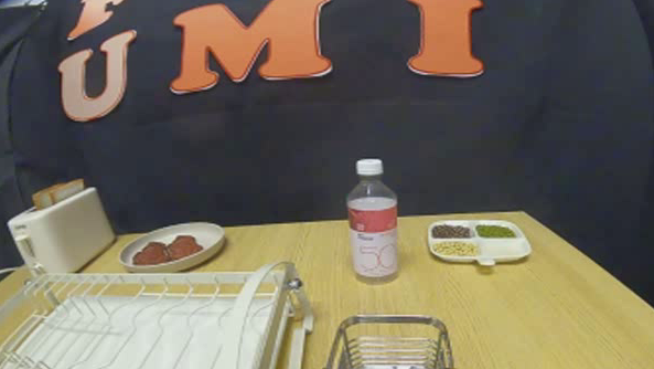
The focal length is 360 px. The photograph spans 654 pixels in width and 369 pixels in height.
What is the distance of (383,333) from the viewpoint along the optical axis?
32.9cm

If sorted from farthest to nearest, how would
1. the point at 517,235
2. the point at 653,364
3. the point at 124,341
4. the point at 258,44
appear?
the point at 258,44, the point at 517,235, the point at 124,341, the point at 653,364

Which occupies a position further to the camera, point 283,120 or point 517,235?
point 283,120

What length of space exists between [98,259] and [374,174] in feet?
1.86

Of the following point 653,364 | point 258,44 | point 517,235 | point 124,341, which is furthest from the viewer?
point 258,44

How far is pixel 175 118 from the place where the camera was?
67.3 cm

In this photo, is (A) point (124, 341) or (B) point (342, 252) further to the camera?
(B) point (342, 252)

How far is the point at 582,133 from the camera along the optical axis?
0.62 meters

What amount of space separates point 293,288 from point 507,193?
1.754ft

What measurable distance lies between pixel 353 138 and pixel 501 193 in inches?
12.73

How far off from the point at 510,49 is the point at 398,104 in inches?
10.54

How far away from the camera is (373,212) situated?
408 millimetres

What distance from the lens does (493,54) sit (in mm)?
616

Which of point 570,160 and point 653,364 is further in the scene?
point 570,160

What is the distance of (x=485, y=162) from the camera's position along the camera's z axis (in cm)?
66.2

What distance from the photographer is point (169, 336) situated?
336mm

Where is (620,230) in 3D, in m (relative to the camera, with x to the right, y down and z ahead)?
(0.696, 0.089, 0.653)

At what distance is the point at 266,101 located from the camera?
66.0 cm

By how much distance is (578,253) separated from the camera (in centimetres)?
45.4

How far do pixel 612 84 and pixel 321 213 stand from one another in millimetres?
717

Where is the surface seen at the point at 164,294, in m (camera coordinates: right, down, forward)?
(-0.222, 0.155, 0.429)

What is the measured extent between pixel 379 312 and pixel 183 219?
0.51 meters

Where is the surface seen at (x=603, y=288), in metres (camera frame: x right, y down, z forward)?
(0.356, 0.138, 0.348)
